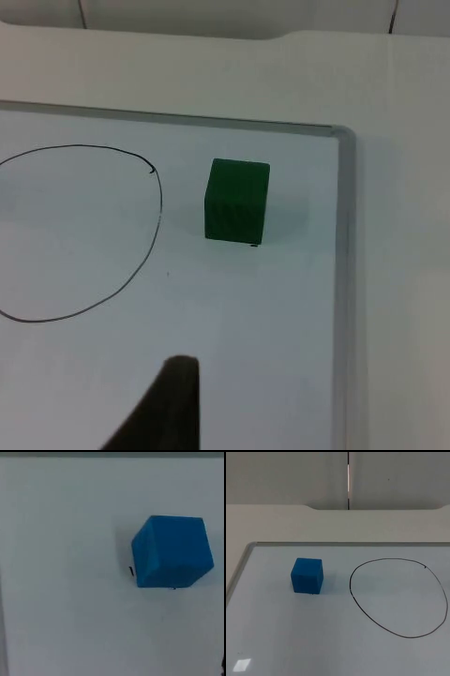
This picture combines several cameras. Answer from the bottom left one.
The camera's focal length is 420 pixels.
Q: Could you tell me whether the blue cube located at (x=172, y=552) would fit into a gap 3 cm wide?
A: no
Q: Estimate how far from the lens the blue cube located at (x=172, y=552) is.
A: around 34.9 cm
